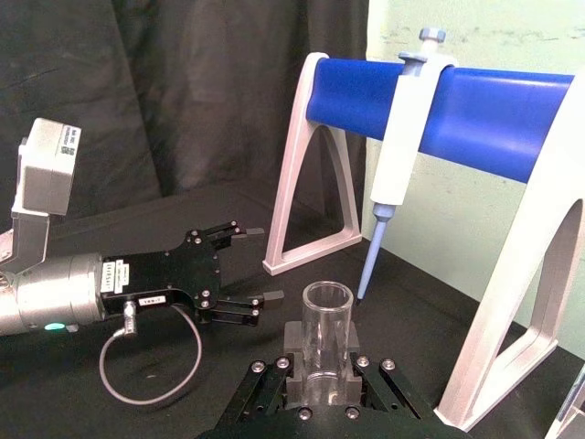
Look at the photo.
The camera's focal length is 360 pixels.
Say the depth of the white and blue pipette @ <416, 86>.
~26.9 centimetres
